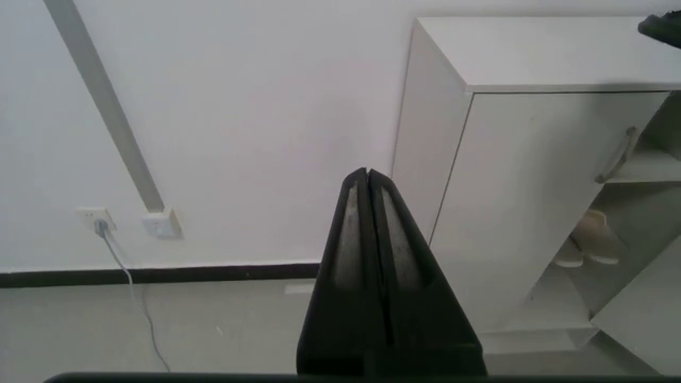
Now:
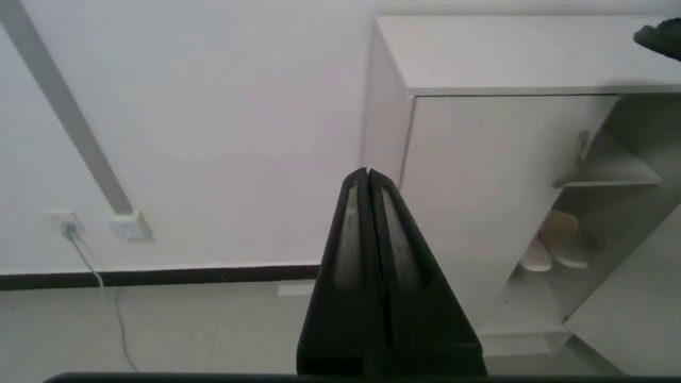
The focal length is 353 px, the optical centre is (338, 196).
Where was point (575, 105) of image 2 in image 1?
[626, 103]
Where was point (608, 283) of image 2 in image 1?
[638, 280]
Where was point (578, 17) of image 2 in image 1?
[615, 16]
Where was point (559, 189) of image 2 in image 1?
[600, 186]
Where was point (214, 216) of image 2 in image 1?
[243, 214]
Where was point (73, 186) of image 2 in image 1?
[109, 184]
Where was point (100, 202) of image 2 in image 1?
[133, 200]
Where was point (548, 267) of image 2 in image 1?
[580, 263]
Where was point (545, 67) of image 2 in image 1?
[595, 65]
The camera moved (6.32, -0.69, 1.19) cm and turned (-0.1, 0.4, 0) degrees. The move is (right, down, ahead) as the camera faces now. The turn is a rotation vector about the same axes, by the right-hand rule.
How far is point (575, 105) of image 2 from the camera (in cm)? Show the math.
Same point in image 1: (626, 103)
Lens distortion: small
With the camera's turn undone = (626, 103) rotated by (0.1, -0.4, 0) degrees = (622, 103)
Parallax in x = 622 - 575 = 47 px
Pixels from centre = 622 - 338 = 284 px
Depth = (focal length × move right - pixels from centre × move ahead) / parallax = (353 × 6.32 - 284 × 1.19) / 47 = (2230.96 - 337.96) / 47 = 1893 / 47 = 40.3 cm
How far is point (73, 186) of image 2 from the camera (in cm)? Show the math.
Same point in image 1: (109, 184)
Lens distortion: small
With the camera's turn undone = (109, 184) rotated by (0.1, -0.4, 0) degrees = (105, 183)
Parallax in x = 105 - 73 = 32 px
Pixels from centre = 105 - 338 = -233 px
Depth = (focal length × move right - pixels from centre × move ahead) / parallax = (353 × 6.32 - (-233) × 1.19) / 32 = (2230.96 - (-277.27)) / 32 = 2508.23 / 32 = 78.4 cm
